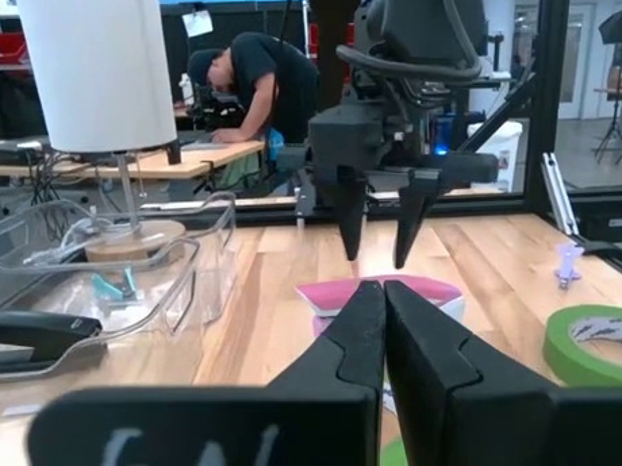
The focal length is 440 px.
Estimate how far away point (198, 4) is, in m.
3.931
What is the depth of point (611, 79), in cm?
424.4
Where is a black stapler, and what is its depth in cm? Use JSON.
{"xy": [42, 331], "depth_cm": 39.8}
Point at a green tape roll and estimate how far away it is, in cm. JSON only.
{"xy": [580, 323], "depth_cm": 40.8}
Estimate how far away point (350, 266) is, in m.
0.610
